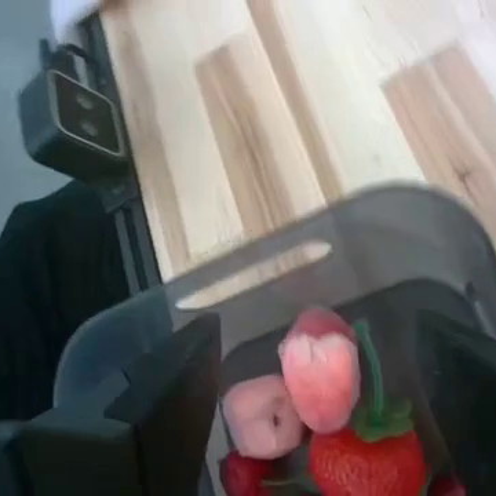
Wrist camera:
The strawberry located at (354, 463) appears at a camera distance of 5.7 inches.
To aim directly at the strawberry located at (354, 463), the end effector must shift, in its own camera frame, down.
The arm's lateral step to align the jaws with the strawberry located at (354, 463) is 0.6 inches to the right.
